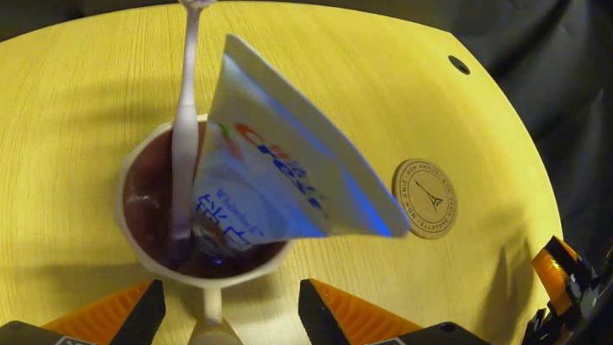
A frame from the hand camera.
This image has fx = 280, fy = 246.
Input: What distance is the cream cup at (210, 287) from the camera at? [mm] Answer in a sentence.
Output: Measured from the camera, the cream cup at (210, 287) is 81 mm away.
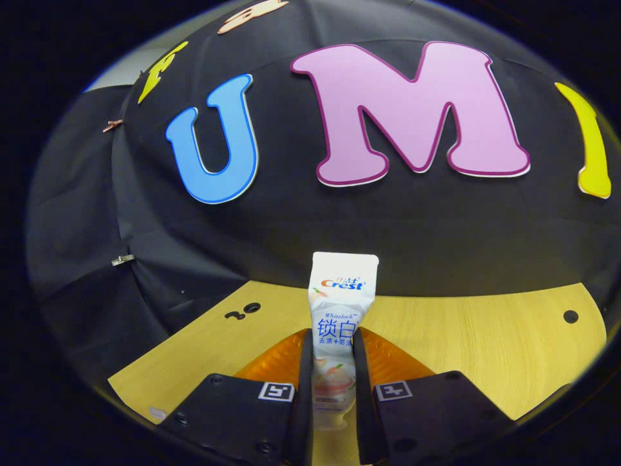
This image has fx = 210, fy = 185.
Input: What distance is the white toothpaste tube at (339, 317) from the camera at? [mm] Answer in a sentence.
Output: Measured from the camera, the white toothpaste tube at (339, 317) is 116 mm away.
